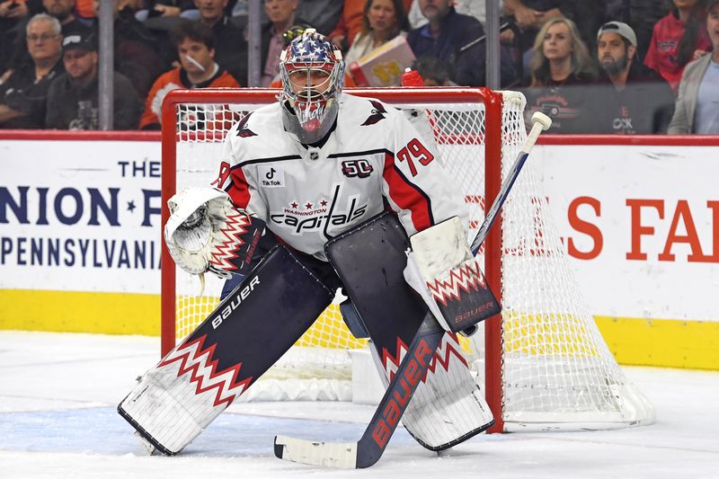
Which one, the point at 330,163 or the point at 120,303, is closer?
the point at 330,163

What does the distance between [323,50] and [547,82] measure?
5509 mm

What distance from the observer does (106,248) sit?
15500 mm

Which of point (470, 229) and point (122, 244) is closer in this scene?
point (470, 229)

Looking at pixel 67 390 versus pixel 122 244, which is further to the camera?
pixel 122 244

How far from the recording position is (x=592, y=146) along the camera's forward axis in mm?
13266

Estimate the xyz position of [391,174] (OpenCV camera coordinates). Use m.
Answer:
(0.09, -0.18, 8.99)

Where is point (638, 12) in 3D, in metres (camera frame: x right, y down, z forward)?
(1.18, -0.96, 13.97)

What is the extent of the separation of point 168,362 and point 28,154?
6.64 m

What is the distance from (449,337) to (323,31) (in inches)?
273

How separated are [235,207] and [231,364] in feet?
1.53

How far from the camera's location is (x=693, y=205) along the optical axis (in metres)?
12.8

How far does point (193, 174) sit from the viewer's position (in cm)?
1229

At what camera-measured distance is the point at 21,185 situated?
1580cm

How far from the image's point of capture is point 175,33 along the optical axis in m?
16.8

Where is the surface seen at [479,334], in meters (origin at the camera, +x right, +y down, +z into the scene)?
(0.42, 0.33, 11.59)

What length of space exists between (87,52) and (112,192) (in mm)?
1654

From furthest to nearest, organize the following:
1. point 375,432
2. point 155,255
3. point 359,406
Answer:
point 155,255 > point 359,406 > point 375,432

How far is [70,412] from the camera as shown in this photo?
10883 mm

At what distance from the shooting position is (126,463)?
8.81 m

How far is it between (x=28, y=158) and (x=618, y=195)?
3.71 m

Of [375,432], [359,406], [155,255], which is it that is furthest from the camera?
[155,255]

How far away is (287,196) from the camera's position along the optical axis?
9094mm
